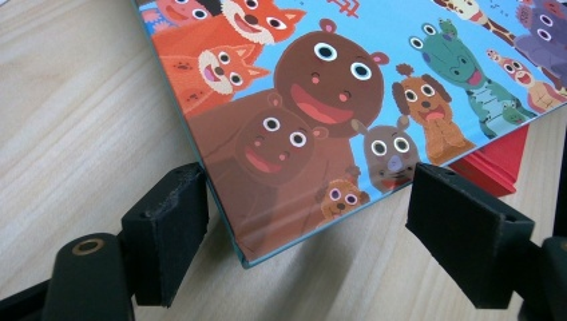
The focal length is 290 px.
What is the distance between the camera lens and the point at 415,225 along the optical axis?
0.288 feet

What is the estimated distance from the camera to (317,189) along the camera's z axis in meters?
0.081

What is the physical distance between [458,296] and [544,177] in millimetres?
100

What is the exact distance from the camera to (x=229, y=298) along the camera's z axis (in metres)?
0.107

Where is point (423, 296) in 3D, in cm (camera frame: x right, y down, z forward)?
(6.1, 5.9, 12.6)

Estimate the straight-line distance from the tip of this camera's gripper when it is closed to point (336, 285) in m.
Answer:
0.046

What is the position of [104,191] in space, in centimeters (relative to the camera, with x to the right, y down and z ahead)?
(-6.8, 1.2, 11.0)

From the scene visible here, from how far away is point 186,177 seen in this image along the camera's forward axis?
0.077 m

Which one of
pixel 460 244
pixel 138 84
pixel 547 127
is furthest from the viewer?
pixel 547 127

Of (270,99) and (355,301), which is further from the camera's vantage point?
(355,301)

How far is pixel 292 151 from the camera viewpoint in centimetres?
8.4

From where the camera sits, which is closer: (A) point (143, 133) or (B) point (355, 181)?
(B) point (355, 181)

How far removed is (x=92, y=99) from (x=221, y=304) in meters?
0.099

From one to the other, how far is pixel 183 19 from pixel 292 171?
61mm

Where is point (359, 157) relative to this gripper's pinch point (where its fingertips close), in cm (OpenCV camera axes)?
(1.5, -0.9, -1.9)

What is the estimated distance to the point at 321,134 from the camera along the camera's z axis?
3.51 inches

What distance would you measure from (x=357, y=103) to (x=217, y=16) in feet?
0.201

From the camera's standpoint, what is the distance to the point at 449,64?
13.0 centimetres

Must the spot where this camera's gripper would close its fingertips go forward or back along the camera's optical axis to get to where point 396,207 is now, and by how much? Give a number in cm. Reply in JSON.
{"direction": "forward", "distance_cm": 2.5}

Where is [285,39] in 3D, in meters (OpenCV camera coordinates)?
(0.001, -0.044, 0.105)

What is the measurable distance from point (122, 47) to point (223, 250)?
0.342ft

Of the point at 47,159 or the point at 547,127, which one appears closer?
the point at 47,159

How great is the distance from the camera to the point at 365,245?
0.128 meters

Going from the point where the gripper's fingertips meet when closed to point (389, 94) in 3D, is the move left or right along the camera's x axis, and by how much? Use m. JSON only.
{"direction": "right", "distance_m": 0.028}

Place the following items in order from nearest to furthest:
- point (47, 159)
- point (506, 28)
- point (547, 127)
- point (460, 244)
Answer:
point (460, 244) < point (47, 159) < point (506, 28) < point (547, 127)

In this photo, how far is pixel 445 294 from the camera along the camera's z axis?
0.421 feet

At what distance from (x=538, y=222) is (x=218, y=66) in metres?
0.183
